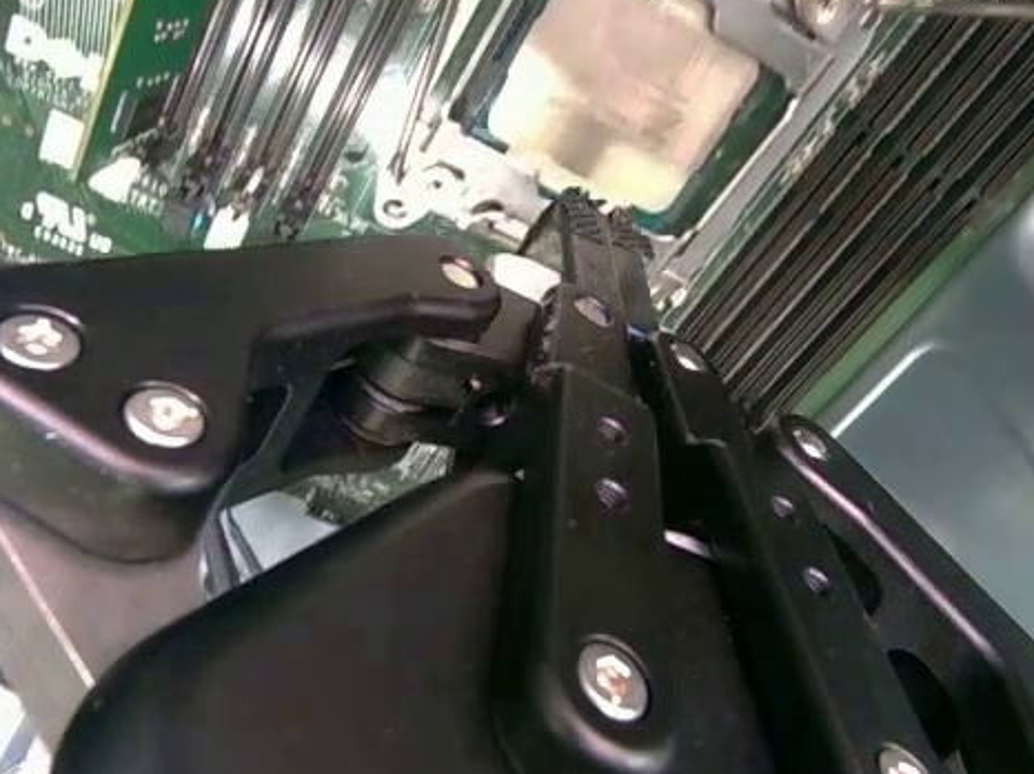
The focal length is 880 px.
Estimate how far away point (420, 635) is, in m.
0.065
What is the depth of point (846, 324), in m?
0.207
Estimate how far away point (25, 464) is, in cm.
6.4
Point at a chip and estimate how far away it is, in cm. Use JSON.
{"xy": [622, 94], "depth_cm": 17.3}
